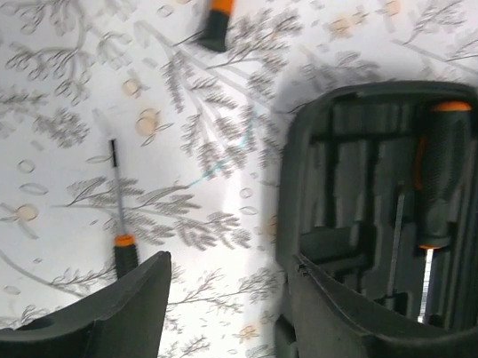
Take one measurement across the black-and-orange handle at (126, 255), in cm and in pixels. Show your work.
Real span ≈ 1.1 cm
Opposite edges: (115, 257), (137, 255)
Span in the image = sqrt((137 - 115)^2 + (257 - 255)^2) = 22 px
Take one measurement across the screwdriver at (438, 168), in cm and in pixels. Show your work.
Real span ≈ 9.7 cm
Opposite edges: (422, 248), (452, 100)
Span in the image = sqrt((452 - 422)^2 + (248 - 100)^2) = 151 px
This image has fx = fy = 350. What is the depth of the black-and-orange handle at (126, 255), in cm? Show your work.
Depth = focal length * real span / span in the image = 350 * 1.1 / 22 = 17.5 cm
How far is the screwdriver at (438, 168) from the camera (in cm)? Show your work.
Depth = focal length * real span / span in the image = 350 * 9.7 / 151 = 22.5 cm
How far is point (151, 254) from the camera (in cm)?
19.5
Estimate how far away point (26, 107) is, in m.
0.158
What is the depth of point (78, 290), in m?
0.185
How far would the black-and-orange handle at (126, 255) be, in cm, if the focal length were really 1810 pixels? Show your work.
Depth = focal length * real span / span in the image = 1810 * 1.1 / 22 = 90.5 cm
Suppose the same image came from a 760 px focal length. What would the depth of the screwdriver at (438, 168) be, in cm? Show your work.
Depth = focal length * real span / span in the image = 760 * 9.7 / 151 = 48.8 cm
